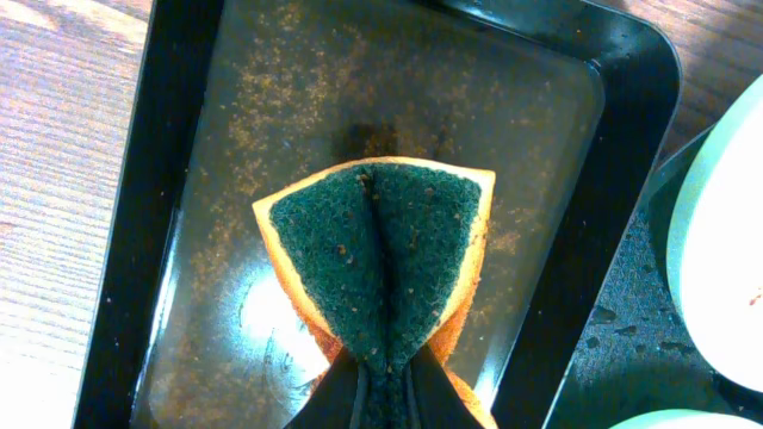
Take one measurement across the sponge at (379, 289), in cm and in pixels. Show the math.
Physical size ≈ 4.3 cm
Edges: (308, 324), (485, 240)
Size in pixels = √((485 − 308)² + (324 − 240)²) = 196 px
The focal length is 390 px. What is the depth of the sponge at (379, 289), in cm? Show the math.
Depth = focal length × physical size / size in pixels = 390 × 4.3 / 196 = 8.6 cm
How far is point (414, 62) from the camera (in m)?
0.170
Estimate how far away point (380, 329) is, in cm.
7.7
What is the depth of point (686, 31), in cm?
17.8
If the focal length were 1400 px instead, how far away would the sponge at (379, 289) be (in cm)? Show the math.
Depth = focal length × physical size / size in pixels = 1400 × 4.3 / 196 = 30.7 cm
